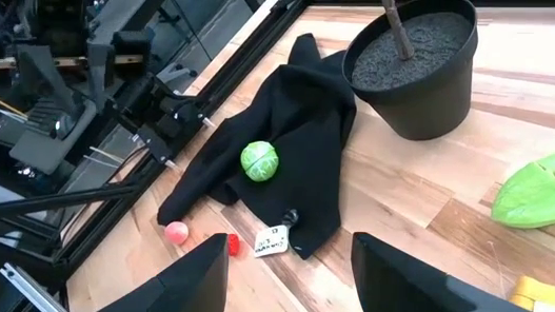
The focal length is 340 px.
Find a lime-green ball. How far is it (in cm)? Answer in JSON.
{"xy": [259, 159], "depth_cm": 44.9}
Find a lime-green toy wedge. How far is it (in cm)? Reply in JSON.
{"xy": [544, 197], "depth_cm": 24.0}
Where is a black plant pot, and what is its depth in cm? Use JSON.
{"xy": [422, 108], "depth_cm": 31.1}
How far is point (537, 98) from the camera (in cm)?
31.6
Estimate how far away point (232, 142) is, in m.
0.52
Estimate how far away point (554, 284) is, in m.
0.24
